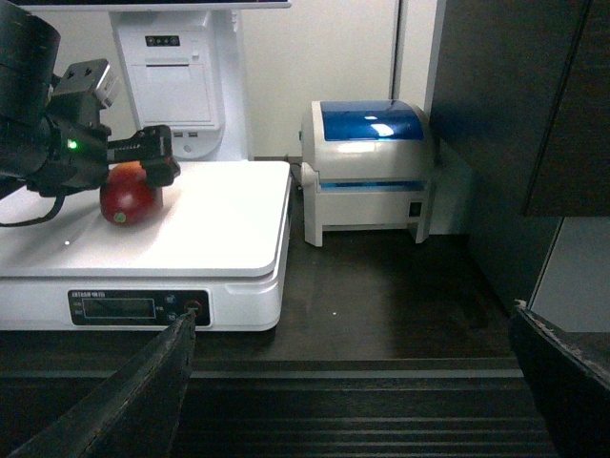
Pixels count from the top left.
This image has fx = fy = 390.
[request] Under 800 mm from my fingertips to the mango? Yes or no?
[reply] yes
